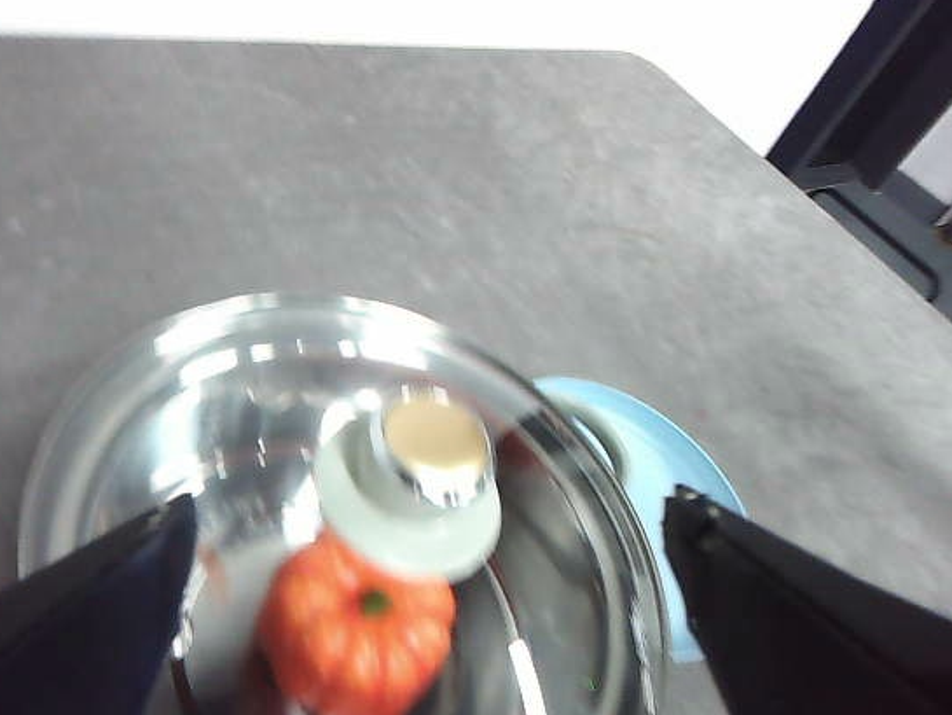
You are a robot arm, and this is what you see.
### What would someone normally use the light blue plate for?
Serving or holding food

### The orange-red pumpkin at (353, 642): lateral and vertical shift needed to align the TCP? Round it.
3 centimeters left / 14 centimeters down

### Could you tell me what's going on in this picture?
A gripper's two dark fingers reach toward a shiny metal container holding a small orange pumpkin and a pale object with a tan-topped metallic knob, with a light blue plate beside it on a gray table.

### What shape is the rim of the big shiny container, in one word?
Round

